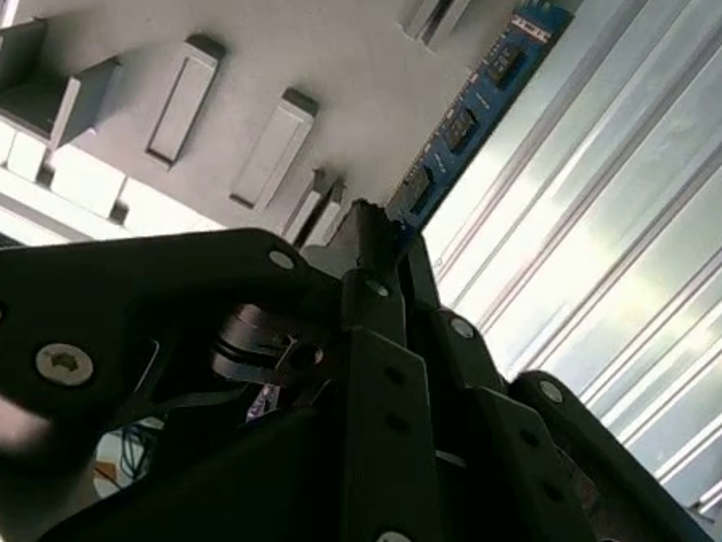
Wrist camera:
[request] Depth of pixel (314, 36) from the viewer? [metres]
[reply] 0.276 metres
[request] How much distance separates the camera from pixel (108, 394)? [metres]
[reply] 0.073 metres
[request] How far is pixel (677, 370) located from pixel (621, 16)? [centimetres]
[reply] 19.6 centimetres
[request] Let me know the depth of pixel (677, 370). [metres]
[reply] 0.361 metres
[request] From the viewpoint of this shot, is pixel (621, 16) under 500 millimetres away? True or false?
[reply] True
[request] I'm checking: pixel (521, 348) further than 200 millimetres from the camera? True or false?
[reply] True
